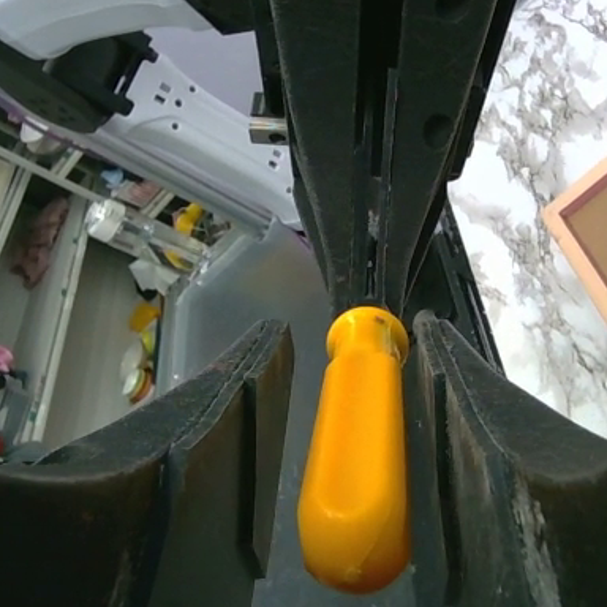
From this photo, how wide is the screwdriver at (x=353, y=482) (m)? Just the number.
0.016
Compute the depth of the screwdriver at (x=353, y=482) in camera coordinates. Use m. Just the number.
0.091
